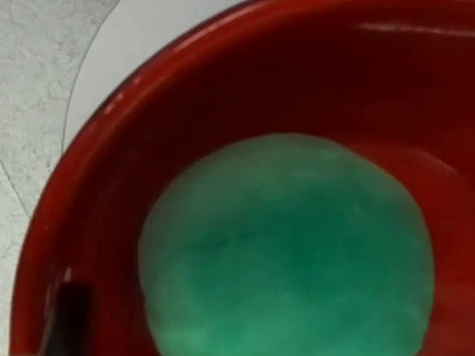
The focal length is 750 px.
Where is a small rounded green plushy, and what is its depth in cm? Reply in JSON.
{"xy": [287, 268], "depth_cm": 14.9}
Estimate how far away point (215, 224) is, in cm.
15.5
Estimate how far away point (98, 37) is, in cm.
22.5
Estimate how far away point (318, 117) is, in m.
0.171
